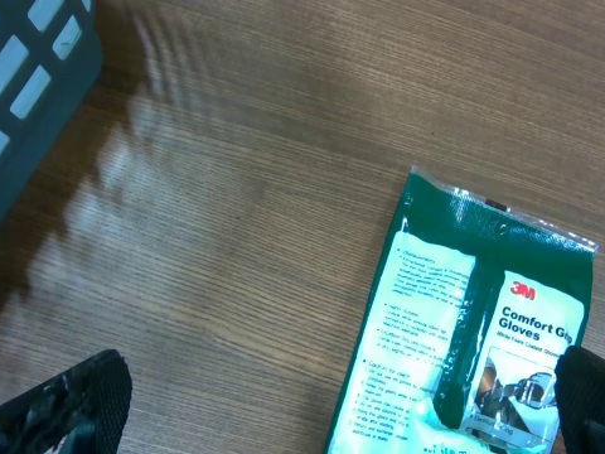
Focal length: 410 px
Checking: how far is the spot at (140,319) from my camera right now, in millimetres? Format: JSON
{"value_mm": 241}
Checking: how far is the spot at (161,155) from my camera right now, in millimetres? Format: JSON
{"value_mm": 263}
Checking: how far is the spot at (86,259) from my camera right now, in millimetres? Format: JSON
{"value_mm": 248}
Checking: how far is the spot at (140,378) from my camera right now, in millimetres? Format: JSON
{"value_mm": 234}
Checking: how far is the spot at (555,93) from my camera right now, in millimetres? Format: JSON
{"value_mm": 283}
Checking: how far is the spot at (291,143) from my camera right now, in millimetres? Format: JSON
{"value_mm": 268}
